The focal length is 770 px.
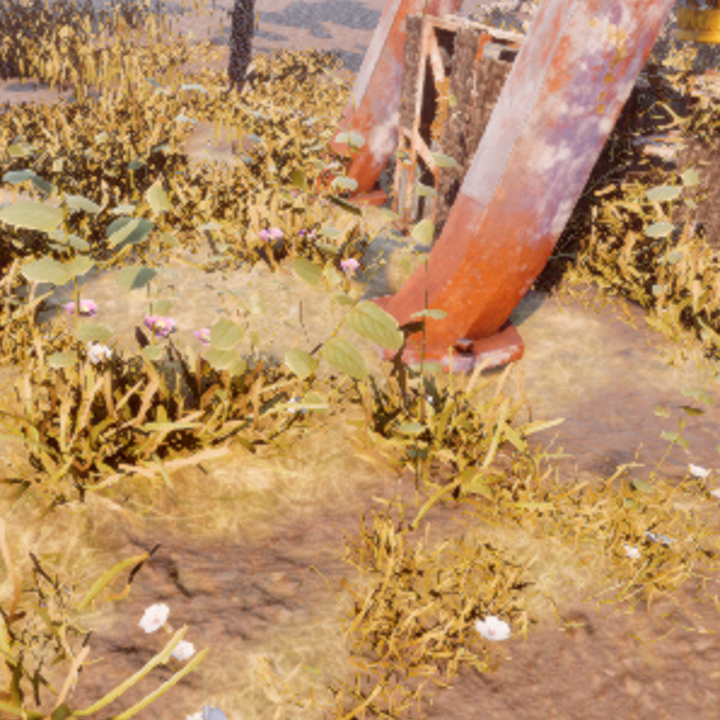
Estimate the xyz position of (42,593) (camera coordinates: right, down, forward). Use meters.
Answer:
(-2.50, 1.85, 5.80)

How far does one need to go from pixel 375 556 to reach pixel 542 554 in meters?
1.58

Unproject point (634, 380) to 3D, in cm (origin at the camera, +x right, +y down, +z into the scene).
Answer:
(394, 37, 1134)

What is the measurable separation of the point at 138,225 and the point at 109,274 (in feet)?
20.8

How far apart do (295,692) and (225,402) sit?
3.81 m

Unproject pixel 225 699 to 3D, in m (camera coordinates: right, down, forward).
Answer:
(-0.96, 2.44, 5.24)

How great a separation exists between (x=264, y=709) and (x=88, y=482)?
329cm

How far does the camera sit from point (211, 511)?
26.6 feet

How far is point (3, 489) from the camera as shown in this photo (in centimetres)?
732

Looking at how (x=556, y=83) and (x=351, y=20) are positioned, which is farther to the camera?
(x=351, y=20)

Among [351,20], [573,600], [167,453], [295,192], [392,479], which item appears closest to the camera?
[573,600]

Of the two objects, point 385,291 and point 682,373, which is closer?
point 682,373

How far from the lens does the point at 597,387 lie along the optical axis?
11223 mm

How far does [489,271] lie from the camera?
37.2 ft

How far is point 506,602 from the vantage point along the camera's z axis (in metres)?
6.26

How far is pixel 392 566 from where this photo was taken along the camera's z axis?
6.83 metres

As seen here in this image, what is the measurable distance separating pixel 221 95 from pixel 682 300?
1706cm

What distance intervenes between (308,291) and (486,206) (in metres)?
3.40

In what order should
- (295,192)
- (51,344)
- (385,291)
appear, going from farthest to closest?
(295,192), (385,291), (51,344)

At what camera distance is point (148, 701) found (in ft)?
15.4

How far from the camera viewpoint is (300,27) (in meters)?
36.0

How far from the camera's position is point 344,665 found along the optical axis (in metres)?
5.73
